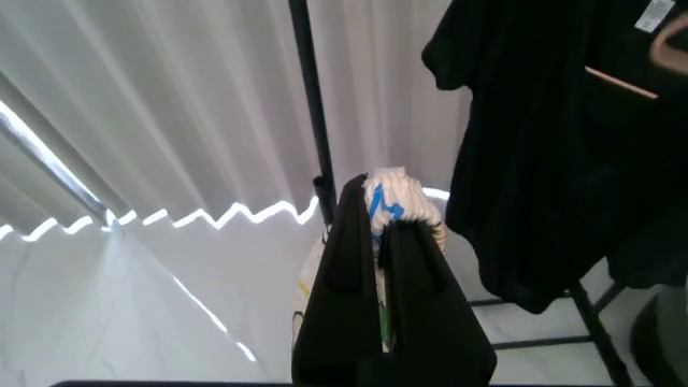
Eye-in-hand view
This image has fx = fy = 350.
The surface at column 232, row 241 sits 143 centimeters from the camera.
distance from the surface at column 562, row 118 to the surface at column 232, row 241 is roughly 124 centimeters
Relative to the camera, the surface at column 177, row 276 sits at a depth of 136 centimeters.
